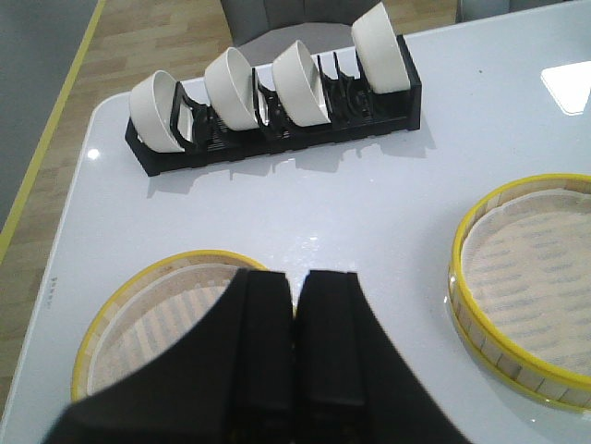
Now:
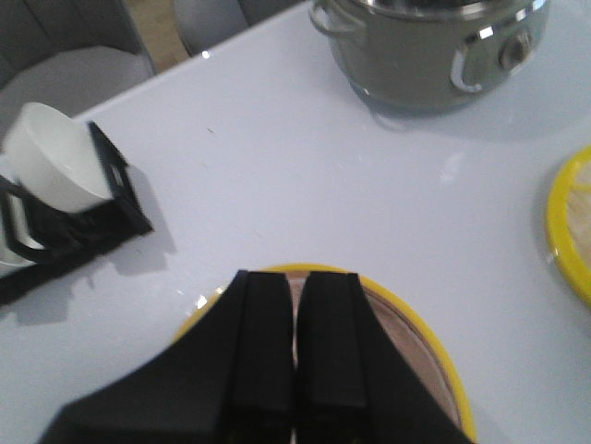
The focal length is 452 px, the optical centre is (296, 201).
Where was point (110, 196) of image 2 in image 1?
[409, 85]
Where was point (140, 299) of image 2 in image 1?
[400, 173]
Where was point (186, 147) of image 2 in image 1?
[453, 79]
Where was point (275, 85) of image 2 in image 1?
[545, 49]
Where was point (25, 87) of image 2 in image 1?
[272, 41]
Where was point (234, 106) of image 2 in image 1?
[502, 58]
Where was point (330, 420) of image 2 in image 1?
on the gripper
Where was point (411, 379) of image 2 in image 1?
on the gripper
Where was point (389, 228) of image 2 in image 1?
out of view
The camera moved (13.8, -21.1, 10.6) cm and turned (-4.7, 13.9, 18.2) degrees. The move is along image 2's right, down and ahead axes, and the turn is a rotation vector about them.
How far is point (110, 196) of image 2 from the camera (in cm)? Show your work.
In image 1: (409, 85)
Lens distortion: small
Without the rotation = (409, 85) rotated by (4.7, -13.9, -18.2) degrees = (253, 35)
Parallax in y = 35 - 196 = -161 px
Pixels from centre = 35 - 201 = -166 px
Depth = (focal length * move down - pixels from centre * move ahead) / parallax = (452 * (-21.1) - (-166) * 10.6) / (-161) = (-9537.2 - (-1759.6)) / (-161) = -7777.6 / (-161) = 48.3 cm
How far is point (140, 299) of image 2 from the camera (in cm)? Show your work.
In image 1: (400, 173)
Lens distortion: small
Without the rotation = (400, 173) rotated by (4.7, -13.9, -18.2) degrees = (271, 123)
Parallax in y = 123 - 299 = -176 px
Pixels from centre = 123 - 201 = -78 px
Depth = (focal length * move down - pixels from centre * move ahead) / parallax = (452 * (-21.1) - (-78) * 10.6) / (-176) = (-9537.2 - (-826.8)) / (-176) = -8710.4 / (-176) = 49.5 cm
